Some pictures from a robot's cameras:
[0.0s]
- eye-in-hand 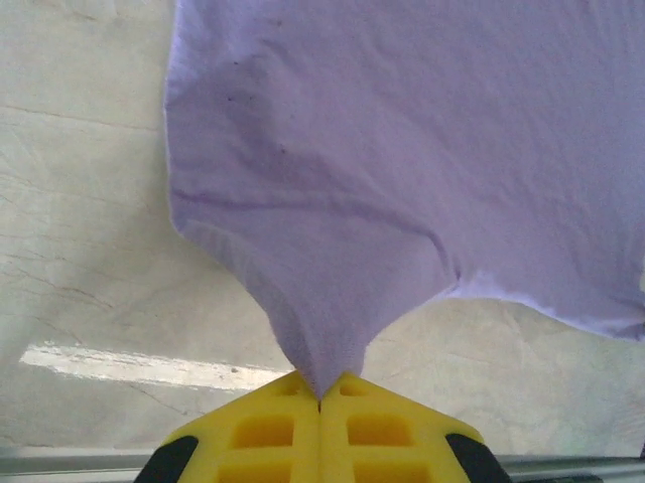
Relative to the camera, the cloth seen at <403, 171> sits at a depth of 29 centimetres.
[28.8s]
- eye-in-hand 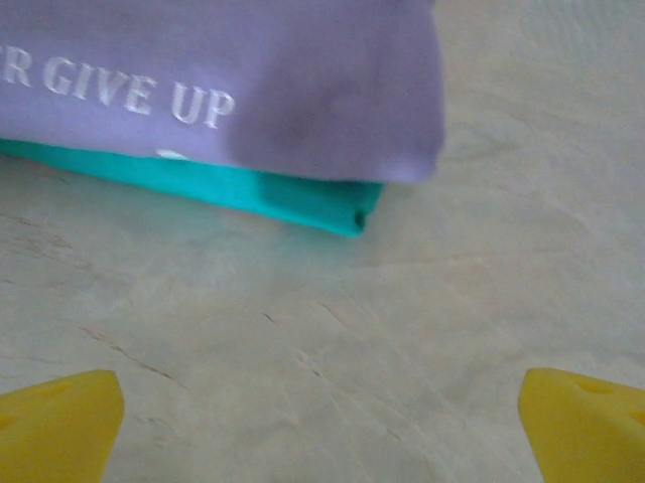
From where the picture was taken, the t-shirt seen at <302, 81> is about 14 centimetres away.
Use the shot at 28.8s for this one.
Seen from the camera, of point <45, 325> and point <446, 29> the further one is point <446, 29>.
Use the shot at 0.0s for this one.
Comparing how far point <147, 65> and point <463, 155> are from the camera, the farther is point <463, 155>.
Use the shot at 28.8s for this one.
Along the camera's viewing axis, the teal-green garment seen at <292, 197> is 15 centimetres out.
